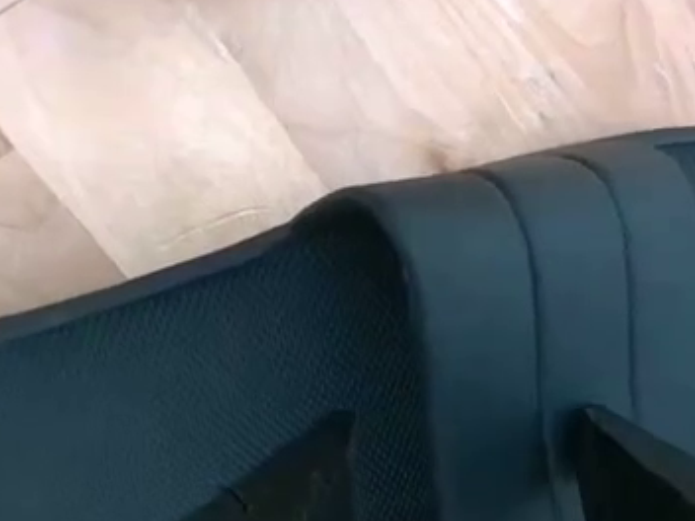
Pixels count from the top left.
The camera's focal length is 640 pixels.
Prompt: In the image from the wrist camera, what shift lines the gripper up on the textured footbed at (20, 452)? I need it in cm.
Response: 8.6 centimeters left, 1.2 centimeters down

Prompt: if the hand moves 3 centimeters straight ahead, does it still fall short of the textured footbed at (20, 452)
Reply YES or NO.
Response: NO

